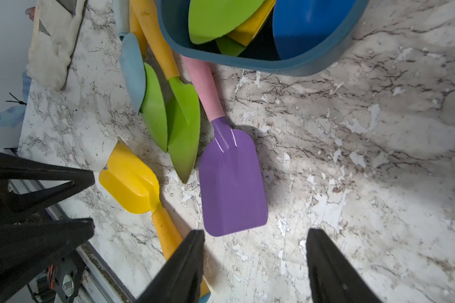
Input: Range to the shovel at x=126, y=177?
(a) 166 cm (b) 50 cm (c) 91 cm (d) 27 cm
Output: (d) 27 cm
Input: State whether the shovel at x=126, y=177 appears left or right of the gripper.
(a) left (b) right
Output: (a) left
